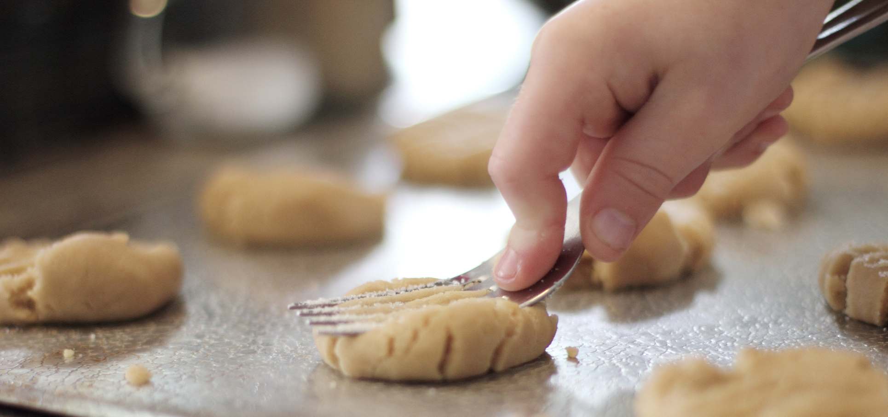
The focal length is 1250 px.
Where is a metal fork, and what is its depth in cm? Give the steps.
Position in the image: (467, 280)
Opposite edges: (310, 323), (582, 251)
Span in the image = sqrt((582 - 310)^2 + (323 - 251)^2) = 281 px
Physical span: about 6.4 cm
Distance = focal length * physical span / span in the image = 1250 * 6.4 / 281 = 28.5 cm
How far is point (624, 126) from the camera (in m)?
0.266
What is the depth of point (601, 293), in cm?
33.9
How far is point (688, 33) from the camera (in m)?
0.254
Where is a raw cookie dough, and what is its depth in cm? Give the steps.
Position in the image: (439, 335)
Opposite edges: (316, 342), (554, 328)
Span in the image = sqrt((554 - 316)^2 + (342 - 328)^2) = 238 px
Physical span: about 5.1 cm
Distance = focal length * physical span / span in the image = 1250 * 5.1 / 238 = 26.8 cm
